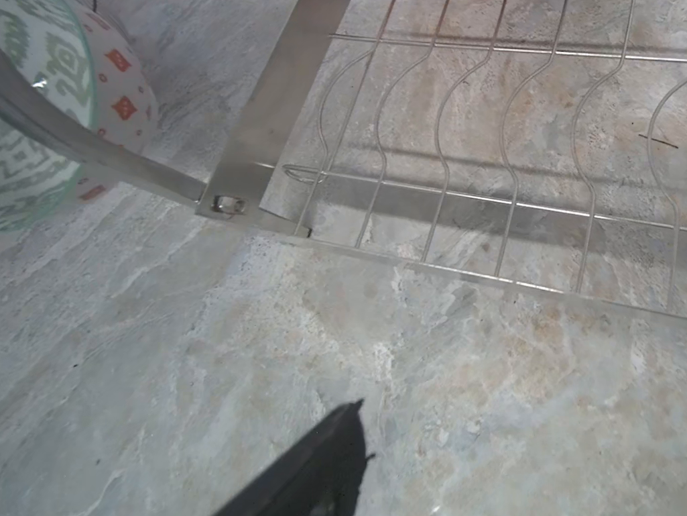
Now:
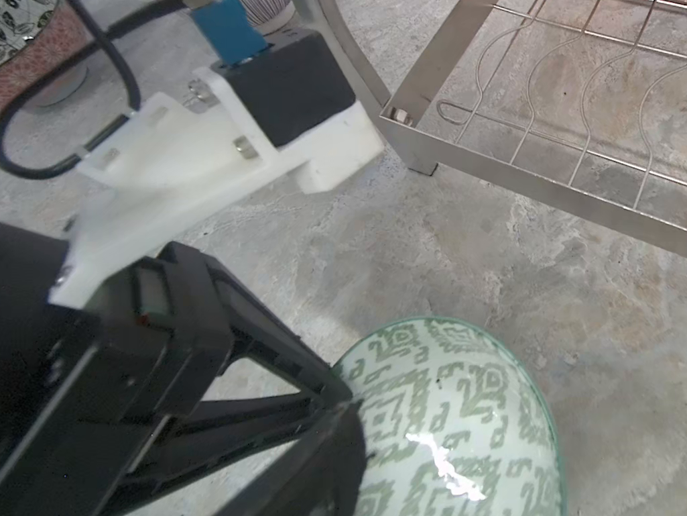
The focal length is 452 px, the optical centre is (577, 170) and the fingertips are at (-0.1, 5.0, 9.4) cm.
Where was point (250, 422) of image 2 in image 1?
out of view
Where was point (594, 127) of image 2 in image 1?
[474, 148]
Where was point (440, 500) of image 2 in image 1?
out of view
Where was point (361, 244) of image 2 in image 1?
[240, 341]
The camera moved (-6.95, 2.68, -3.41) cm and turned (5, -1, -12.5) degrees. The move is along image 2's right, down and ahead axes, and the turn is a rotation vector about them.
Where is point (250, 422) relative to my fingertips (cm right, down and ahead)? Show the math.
Same point in image 1: out of view, so can't triangulate
Depth by eye ~ 16.9 cm
Right of the camera ~ -12.2 cm
Down from the camera ~ 8.8 cm
From the fingertips = (right, down, depth) - fingertips = (-12.2, 8.8, 16.9) - (-0.1, 5.0, 9.4) = (-12.1, 3.8, 7.5) cm
Between the fingers? no
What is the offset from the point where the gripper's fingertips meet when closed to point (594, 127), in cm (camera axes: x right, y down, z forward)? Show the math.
Same point in image 1: (474, 148)
Lens distortion: small
Without the rotation = (474, 148) rotated by (-5, 1, 12.5) degrees = (485, 166)
Parallax in x = 485 - 594 = -109 px
Pixels from centre = 485 - 577 = -92 px
Depth = (focal length * move right - pixels from centre * move ahead) / parallax = (452 * (-6.95) - (-92) * (-3.41)) / (-109) = (-3141.4 - 313.72) / (-109) = -3455.12 / (-109) = 31.7 cm
Right of the camera = (x - centre x) * depth / focal length = (594 - 577) * 31.7 / 452 = 1.2 cm
Down from the camera = (y - centre y) * depth / focal length = (127 - 170) * 31.7 / 452 = -3.0 cm
From the fingertips = (right, down, depth) - fingertips = (1.2, -3.0, 31.7) - (-0.1, 5.0, 9.4) = (1.3, -8.0, 22.3) cm
Between the fingers? no
